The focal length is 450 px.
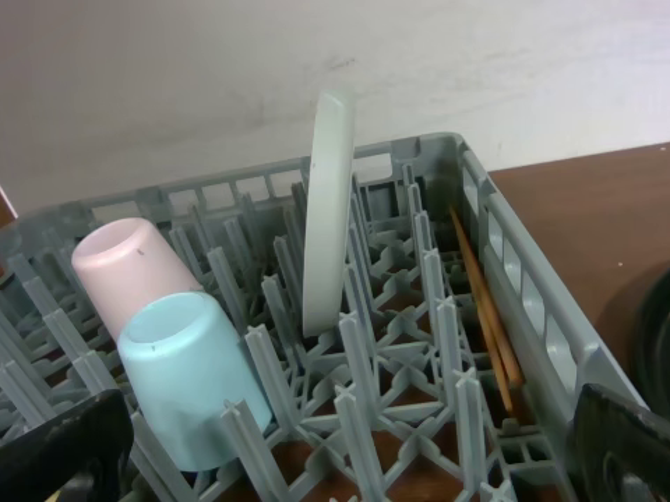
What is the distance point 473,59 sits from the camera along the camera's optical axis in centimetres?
53.3

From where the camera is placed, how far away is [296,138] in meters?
0.60

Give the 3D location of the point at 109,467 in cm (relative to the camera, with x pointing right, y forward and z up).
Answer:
(-4.4, 8.9, -4.2)

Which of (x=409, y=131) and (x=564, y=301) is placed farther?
(x=409, y=131)

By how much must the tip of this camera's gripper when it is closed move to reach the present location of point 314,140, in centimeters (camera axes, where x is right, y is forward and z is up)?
(-1.5, 15.8, 9.6)

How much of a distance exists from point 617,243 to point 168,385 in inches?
15.63

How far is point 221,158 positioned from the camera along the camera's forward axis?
62.5 cm

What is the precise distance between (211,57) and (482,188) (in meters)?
0.39

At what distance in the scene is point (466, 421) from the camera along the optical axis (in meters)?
0.21

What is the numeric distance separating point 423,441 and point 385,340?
0.10 m

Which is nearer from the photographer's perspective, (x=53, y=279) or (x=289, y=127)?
(x=53, y=279)

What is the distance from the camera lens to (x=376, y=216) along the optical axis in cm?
51.5

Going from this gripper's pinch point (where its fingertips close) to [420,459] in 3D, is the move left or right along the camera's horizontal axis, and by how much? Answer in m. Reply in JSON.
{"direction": "right", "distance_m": 0.048}

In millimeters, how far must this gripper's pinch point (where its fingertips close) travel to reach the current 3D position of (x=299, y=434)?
217

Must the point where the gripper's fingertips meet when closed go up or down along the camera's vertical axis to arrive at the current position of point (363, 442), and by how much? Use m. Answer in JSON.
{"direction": "down", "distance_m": 0.059}

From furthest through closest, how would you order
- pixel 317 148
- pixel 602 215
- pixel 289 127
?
pixel 289 127, pixel 602 215, pixel 317 148

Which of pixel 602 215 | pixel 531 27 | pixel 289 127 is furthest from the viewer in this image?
pixel 289 127

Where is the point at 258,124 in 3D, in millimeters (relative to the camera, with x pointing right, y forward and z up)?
(-99, 596, 165)

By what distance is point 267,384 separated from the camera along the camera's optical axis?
0.28 metres

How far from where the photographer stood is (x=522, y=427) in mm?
256

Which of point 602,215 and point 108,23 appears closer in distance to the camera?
point 602,215

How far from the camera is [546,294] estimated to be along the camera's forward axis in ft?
0.75

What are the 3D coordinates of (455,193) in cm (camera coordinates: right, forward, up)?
(12.9, 47.8, 6.2)

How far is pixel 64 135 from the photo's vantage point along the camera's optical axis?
627 mm

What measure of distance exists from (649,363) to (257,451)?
0.25 meters

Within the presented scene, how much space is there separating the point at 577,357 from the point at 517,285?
0.09 metres

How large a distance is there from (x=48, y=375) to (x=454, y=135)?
44.7cm
